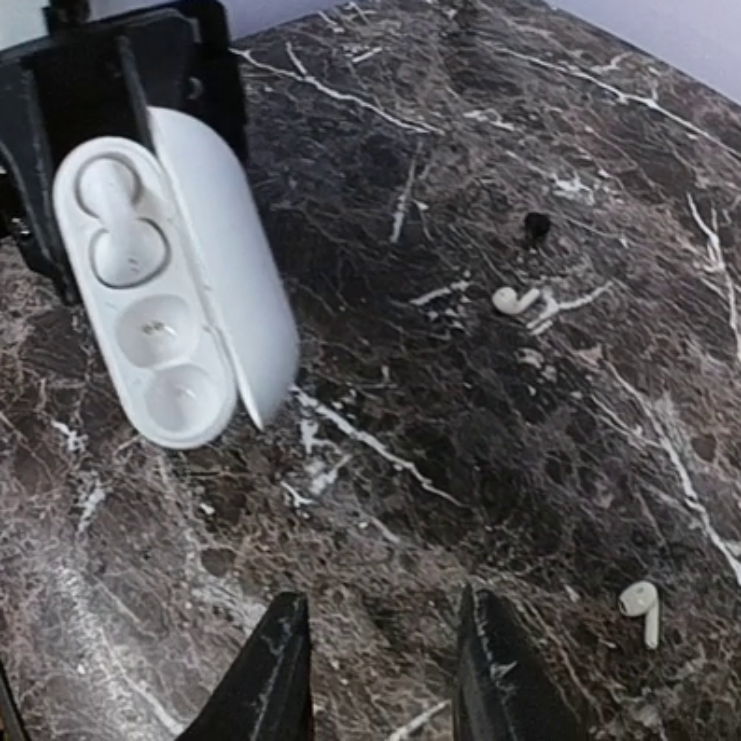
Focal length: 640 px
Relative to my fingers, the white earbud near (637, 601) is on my right.
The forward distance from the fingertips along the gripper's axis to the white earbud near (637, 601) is 10 cm.
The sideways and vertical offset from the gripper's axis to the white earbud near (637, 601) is 11 cm right and 15 cm down.
